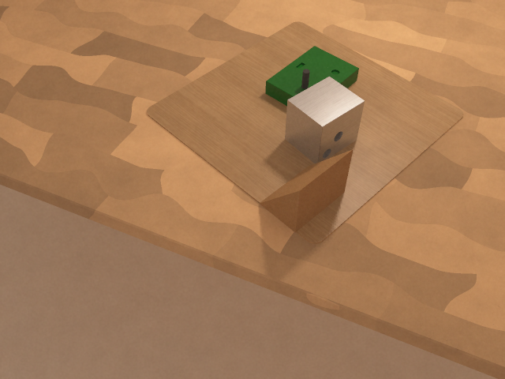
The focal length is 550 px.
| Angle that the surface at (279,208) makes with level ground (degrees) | 90° |
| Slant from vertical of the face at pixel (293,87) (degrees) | 90° |
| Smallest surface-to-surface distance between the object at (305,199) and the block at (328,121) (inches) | 0.4 inches |
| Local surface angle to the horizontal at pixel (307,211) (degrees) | 90° |
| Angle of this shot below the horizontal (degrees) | 50° |
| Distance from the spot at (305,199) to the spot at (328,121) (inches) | 4.7 inches |
